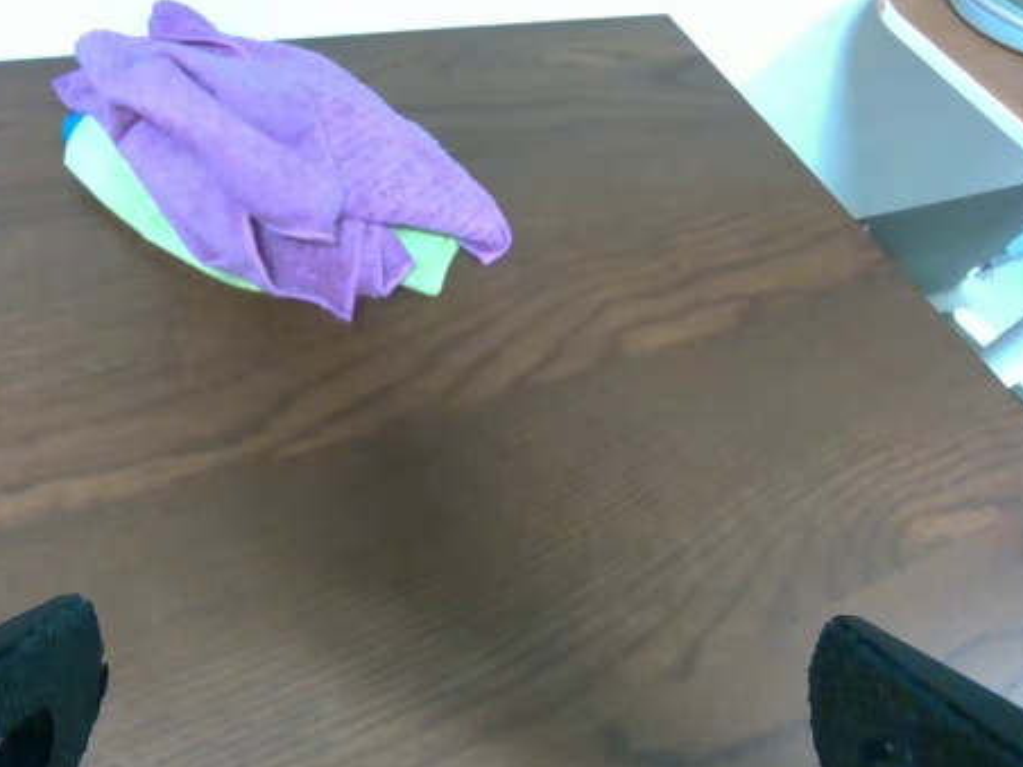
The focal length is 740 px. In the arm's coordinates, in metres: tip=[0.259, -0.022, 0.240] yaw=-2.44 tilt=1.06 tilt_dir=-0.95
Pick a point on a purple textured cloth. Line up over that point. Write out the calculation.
Purple textured cloth: at (274, 154)
Where the gripper would land: below the picture
Offset right in the picture ≈ -0.072 m
Offset up in the picture ≈ 0.287 m
Picture right, in the arm's axes = (cos(yaw), sin(yaw)) = (cos(-2.44), sin(-2.44)) = (-0.764, -0.645)
Picture up, in the arm's axes = (-sin(yaw), cos(yaw)) = (0.645, -0.764)
Move = offset right × picture right + offset up × picture up = -0.072 × (-0.764, -0.645) + 0.287 × (0.645, -0.764) = (0.240, -0.173) m
Goal = tip + move = (0.259, -0.022) + (0.240, -0.173) = (0.499, -0.195) m
Distance to move = √(0.240² + (-0.173)²) = 0.296 m
Already lined up (within 0.02 m)? 0.296 ≥ 0.02, so no
